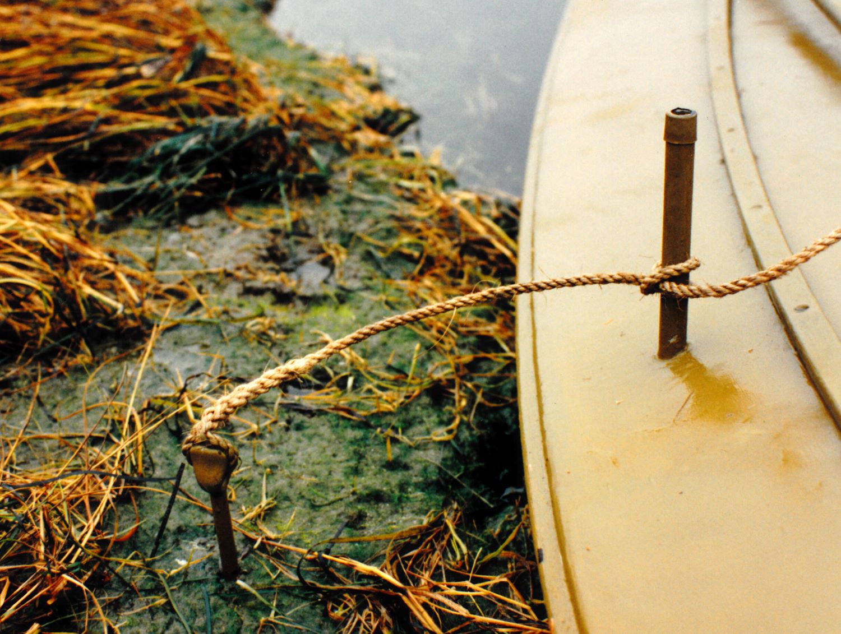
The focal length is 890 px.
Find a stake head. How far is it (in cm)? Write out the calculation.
Pixel: (210, 467)
Opposite edges: (199, 445), (223, 492)
Span in the image = √((223 − 199)² + (492 − 445)²) = 53 px
Real span ≈ 5.9 cm
Distance = focal length × real span / span in the image = 890 × 5.9 / 53 = 99.1 cm
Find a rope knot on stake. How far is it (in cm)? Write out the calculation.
Pixel: (665, 276)
Opposite edges: (639, 289), (698, 259)
Span in the image = √((698 − 639)² + (289 − 259)²) = 66 px
Real span ≈ 7.7 cm
Distance = focal length × real span / span in the image = 890 × 7.7 / 66 = 103.8 cm
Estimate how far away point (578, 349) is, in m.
1.20
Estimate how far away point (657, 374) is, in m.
1.11
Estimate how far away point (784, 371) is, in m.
1.05
